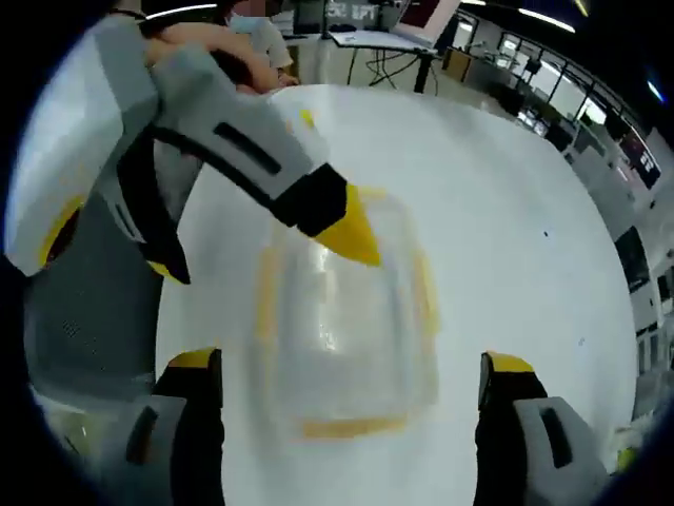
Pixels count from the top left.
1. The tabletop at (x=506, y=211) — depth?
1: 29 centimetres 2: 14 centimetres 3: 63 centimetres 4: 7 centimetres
1
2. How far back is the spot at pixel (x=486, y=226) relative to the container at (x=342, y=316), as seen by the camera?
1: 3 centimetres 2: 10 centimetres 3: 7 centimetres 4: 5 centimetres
3
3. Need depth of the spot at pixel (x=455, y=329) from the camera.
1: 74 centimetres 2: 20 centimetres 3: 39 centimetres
2
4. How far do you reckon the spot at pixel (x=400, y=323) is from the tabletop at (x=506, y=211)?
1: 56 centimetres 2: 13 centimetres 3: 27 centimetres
3
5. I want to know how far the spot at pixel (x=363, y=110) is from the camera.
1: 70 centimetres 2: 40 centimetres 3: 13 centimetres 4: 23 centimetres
2
